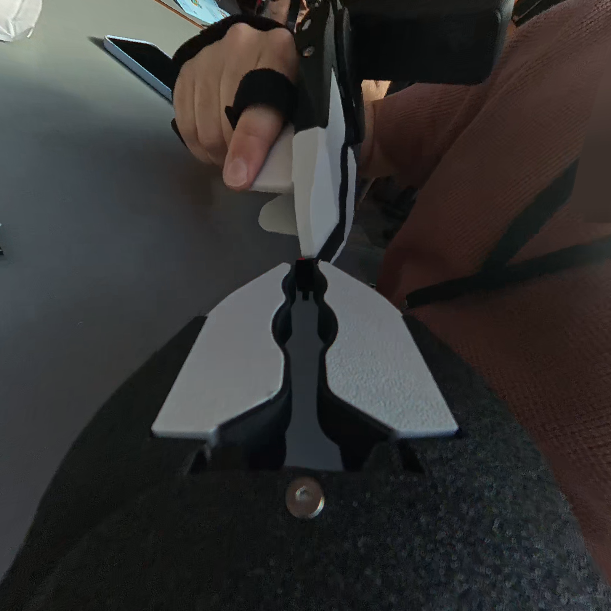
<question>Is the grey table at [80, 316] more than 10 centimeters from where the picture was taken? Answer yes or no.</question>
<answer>Yes.</answer>
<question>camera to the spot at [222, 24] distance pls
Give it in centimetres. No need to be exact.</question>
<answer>Approximately 17 centimeters.</answer>
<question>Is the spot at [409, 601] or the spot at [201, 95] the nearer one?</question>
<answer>The spot at [409, 601].</answer>
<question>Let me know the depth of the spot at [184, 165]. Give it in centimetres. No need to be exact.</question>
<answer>Approximately 26 centimeters.</answer>
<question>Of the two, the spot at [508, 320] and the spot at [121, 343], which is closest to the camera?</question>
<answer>The spot at [121, 343].</answer>
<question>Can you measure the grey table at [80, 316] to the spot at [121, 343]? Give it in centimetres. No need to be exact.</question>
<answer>Approximately 2 centimeters.</answer>
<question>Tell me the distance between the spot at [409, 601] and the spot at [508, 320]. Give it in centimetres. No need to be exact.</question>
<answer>Approximately 20 centimeters.</answer>
